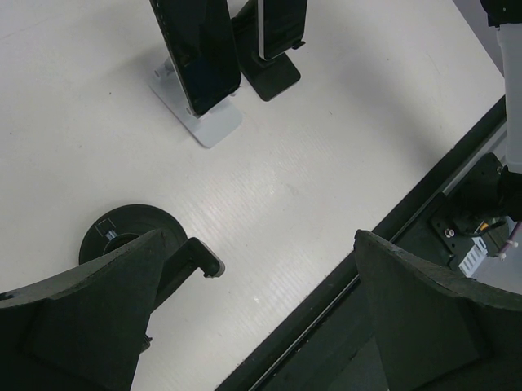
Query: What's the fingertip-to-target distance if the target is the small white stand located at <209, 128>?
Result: 0.28 m
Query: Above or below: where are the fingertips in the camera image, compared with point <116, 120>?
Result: below
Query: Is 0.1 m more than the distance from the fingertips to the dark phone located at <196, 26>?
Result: no
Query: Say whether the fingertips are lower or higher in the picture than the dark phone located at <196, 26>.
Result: lower
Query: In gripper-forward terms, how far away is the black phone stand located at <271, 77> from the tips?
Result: 0.32 m
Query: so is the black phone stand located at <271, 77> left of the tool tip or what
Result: no
